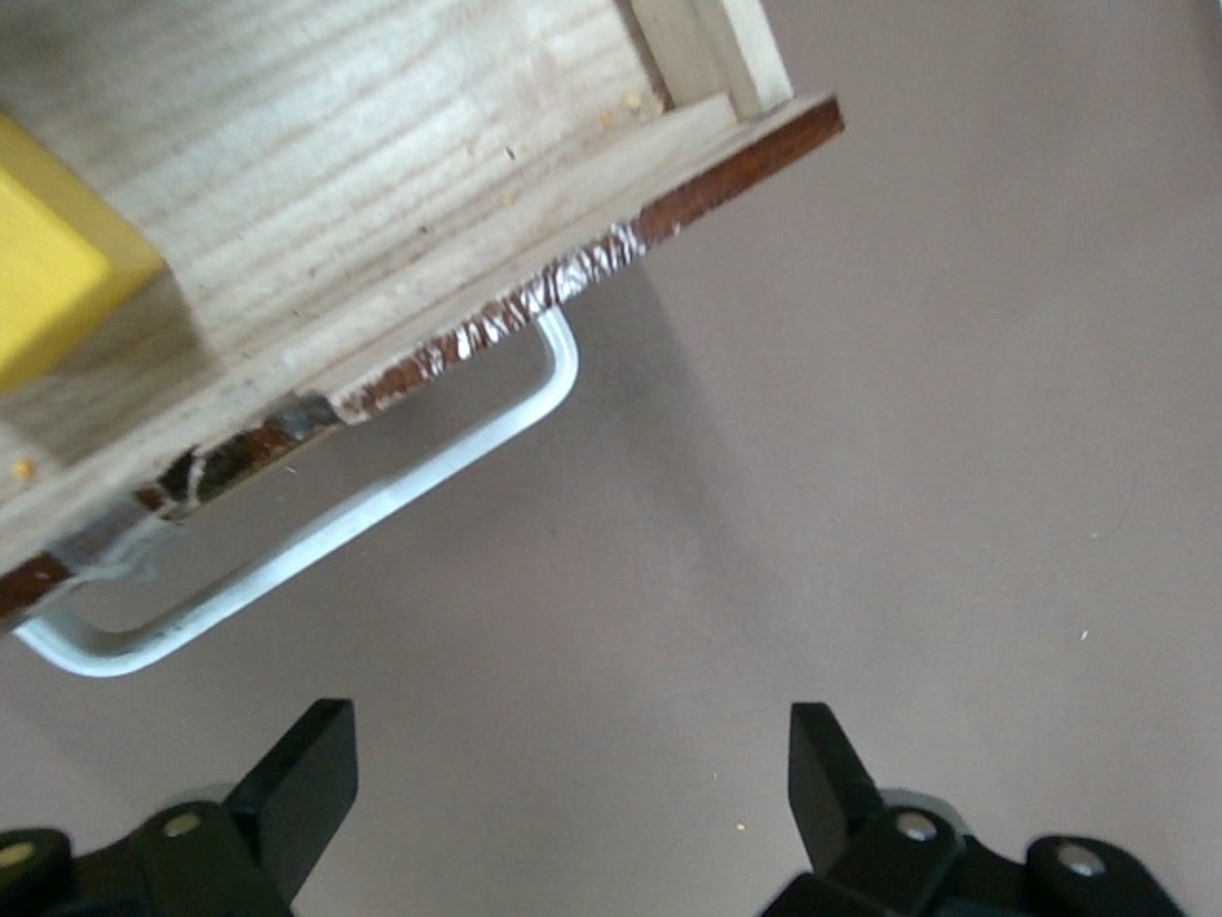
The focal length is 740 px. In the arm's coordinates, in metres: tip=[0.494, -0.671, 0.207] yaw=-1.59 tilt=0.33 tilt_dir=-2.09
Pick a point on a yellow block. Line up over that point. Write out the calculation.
Yellow block: at (73, 262)
Where the gripper would land: (470, 494)
Gap right in the picture ~ -0.094 m
Gap up in the picture ~ 0.106 m
Picture right, in the arm's axes = (cos(yaw), sin(yaw)) = (cos(-1.59), sin(-1.59)) = (-0.019, -1.000)
Picture up, in the arm's axes = (-sin(yaw), cos(yaw)) = (1.000, -0.019)
Move = gap right * picture right + gap up * picture up = -0.094 * (-0.019, -1.000) + 0.106 * (1.000, -0.019) = (0.108, 0.092) m
Goal = tip + move = (0.494, -0.671) + (0.108, 0.092) = (0.602, -0.579) m
Distance to move = sqrt(0.108**2 + 0.092**2) = 0.142 m
Lined up before moving (within 0.02 m)? 0.142 >= 0.02, so no
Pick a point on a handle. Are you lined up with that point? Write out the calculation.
Handle: at (86, 650)
Where the gripper would land: (470, 494)
Gap right in the picture ~ -0.114 m
Gap up in the picture ~ 0.010 m (as if seen from straight overhead; perspective puts the point's pixel below the landing spot)
Picture right, in the arm's axes = (cos(yaw), sin(yaw)) = (cos(-1.59), sin(-1.59)) = (-0.019, -1.000)
Picture up, in the arm's axes = (-sin(yaw), cos(yaw)) = (1.000, -0.019)
Move = gap right * picture right + gap up * picture up = -0.114 * (-0.019, -1.000) + 0.010 * (1.000, -0.019) = (0.012, 0.114) m
Goal = tip + move = (0.494, -0.671) + (0.012, 0.114) = (0.506, -0.557) m
Distance to move = sqrt(0.012**2 + 0.114**2) = 0.115 m
Lined up (within 0.02 m)? 0.115 >= 0.02, so no
